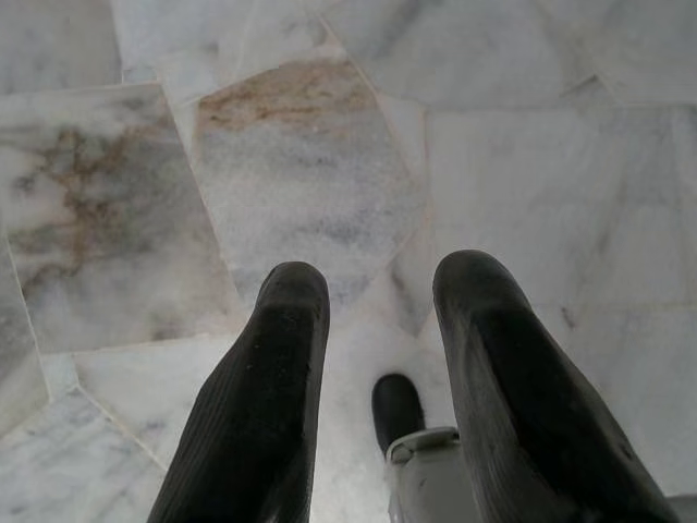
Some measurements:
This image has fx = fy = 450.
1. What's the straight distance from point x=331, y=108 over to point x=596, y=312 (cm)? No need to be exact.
around 51 centimetres
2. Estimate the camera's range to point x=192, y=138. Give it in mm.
around 701 millimetres
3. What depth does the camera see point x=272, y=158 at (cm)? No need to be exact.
around 69 centimetres
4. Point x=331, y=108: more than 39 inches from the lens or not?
no
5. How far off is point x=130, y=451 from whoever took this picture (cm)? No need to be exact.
around 64 centimetres
